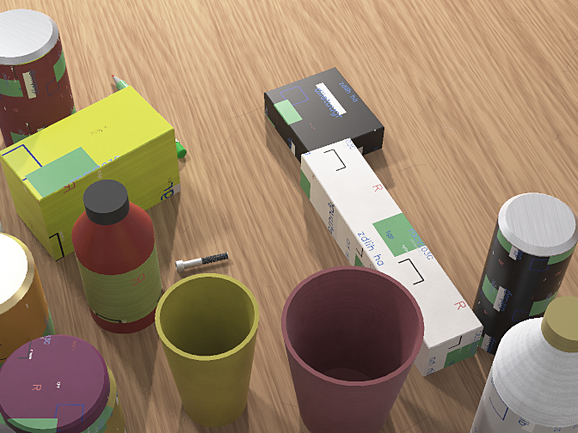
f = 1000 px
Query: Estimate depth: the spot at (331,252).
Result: The z-distance from the camera to the spot at (331,252) is 80.2 cm.
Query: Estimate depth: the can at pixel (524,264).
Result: The z-distance from the camera to the can at pixel (524,264) is 65.0 cm.
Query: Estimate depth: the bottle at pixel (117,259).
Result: The z-distance from the camera to the bottle at pixel (117,259) is 68.1 cm.
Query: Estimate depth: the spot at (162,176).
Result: The z-distance from the camera to the spot at (162,176) is 81.1 cm.
